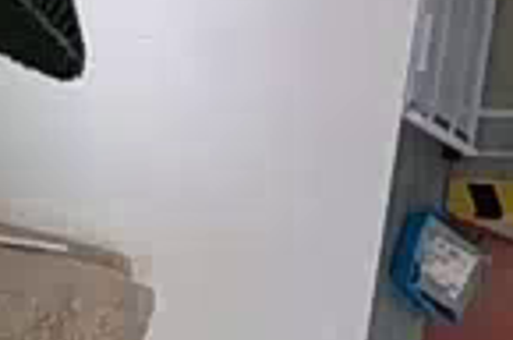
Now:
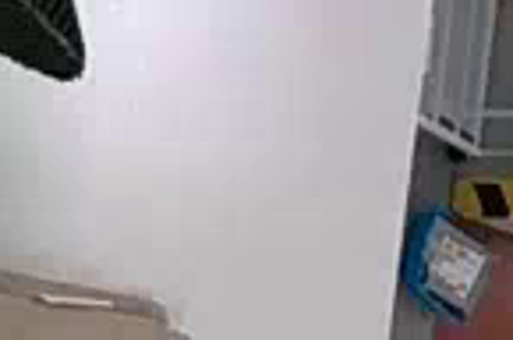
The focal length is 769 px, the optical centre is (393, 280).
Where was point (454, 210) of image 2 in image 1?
[448, 210]
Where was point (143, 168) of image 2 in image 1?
[101, 148]
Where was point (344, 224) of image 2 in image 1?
[321, 216]
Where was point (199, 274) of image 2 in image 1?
[161, 263]
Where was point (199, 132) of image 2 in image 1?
[165, 113]
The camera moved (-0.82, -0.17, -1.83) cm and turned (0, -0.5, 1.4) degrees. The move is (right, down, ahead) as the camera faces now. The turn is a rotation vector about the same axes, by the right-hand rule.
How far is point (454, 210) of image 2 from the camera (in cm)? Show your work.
Match in image 1: (448, 210)
Lens distortion: small
Corrected for the turn = (448, 210) rotated by (0, 0.5, -1.4) degrees = (453, 209)
Parallax in x = 453 - 454 = -1 px, too small to triangulate
Depth: about 220.6 cm
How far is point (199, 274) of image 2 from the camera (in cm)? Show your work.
Match in image 1: (161, 263)
Lens distortion: small
Corrected for the turn = (161, 263) rotated by (0, 0.5, -1.4) degrees = (168, 269)
Parallax in x = 168 - 199 = -31 px
Pixels from centre = 168 - 393 = -225 px
Depth = (focal length * move right - pixels from centre * move ahead) / parallax = (769 * (-0.82) - (-225) * (-1.83)) / (-31) = (-630.58 - 411.75) / (-31) = -1042.33 / (-31) = 33.6 cm
